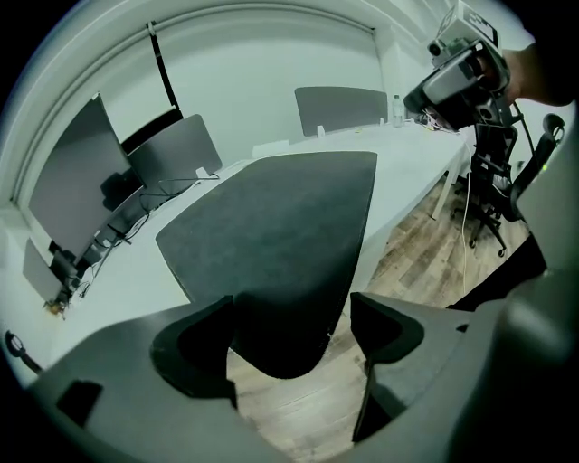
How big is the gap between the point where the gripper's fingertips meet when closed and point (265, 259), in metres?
0.05

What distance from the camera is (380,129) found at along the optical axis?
60.2 centimetres

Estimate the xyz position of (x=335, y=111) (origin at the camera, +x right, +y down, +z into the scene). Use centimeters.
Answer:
(23.7, -63.4, 57.5)

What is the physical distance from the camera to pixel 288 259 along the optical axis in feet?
0.42

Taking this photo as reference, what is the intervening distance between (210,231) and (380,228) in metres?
0.21

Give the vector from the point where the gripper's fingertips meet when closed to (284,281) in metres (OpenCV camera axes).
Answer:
(-0.013, -0.008, 0.005)

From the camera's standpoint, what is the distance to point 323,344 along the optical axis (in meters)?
0.08

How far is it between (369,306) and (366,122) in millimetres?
1080

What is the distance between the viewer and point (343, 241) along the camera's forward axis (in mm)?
126

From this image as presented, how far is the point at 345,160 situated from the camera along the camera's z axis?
0.25m

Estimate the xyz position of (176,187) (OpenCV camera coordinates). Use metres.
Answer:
(-0.466, -0.175, 0.454)

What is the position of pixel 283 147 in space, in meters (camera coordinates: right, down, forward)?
(-0.028, -0.327, 0.494)

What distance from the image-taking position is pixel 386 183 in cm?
18.8

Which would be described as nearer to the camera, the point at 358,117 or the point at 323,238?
the point at 323,238

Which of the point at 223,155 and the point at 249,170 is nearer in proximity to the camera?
the point at 249,170

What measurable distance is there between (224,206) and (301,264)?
0.562 ft

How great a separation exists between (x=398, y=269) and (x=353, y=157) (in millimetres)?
903

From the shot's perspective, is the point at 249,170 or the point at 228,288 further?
the point at 249,170

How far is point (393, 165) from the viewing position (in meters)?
0.23

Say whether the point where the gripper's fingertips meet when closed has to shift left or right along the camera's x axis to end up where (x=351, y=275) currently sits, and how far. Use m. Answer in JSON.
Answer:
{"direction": "right", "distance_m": 0.044}

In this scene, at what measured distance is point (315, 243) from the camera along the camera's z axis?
129mm

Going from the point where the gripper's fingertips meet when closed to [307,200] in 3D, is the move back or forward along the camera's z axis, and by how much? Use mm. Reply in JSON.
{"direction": "forward", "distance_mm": 59}

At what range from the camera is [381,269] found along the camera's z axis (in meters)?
0.82

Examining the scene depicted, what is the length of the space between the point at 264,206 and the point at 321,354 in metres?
0.17

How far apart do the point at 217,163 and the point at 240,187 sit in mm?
351

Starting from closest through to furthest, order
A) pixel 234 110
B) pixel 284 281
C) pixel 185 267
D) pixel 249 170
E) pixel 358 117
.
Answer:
pixel 284 281, pixel 185 267, pixel 249 170, pixel 234 110, pixel 358 117

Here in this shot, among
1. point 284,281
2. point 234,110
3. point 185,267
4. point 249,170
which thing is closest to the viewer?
point 284,281
